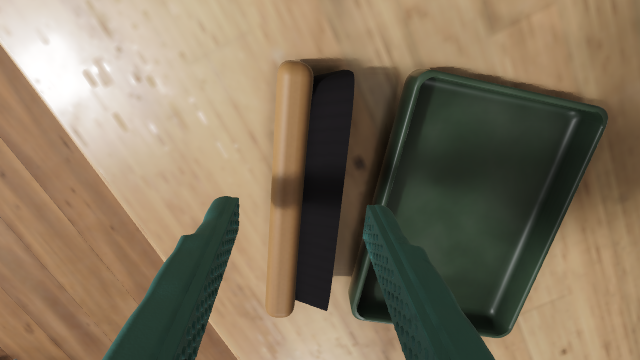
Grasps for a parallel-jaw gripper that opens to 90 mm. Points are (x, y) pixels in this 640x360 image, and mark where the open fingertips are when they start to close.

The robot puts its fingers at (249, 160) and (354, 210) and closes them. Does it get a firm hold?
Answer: Yes

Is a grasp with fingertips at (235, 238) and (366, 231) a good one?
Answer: Yes

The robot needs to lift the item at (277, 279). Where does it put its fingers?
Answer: [[255, 184], [354, 190]]

